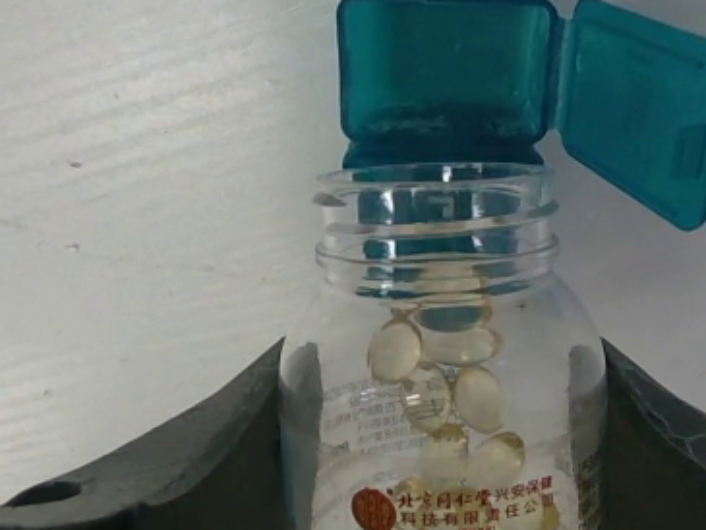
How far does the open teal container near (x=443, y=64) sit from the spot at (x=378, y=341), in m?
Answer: 0.058 m
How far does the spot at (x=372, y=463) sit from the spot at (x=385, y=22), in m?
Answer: 0.076 m
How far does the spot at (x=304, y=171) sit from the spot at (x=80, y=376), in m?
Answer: 0.083 m
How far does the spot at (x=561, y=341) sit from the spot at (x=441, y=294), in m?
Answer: 0.019 m
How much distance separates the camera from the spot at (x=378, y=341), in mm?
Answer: 102 mm
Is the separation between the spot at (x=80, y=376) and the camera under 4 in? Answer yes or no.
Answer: no
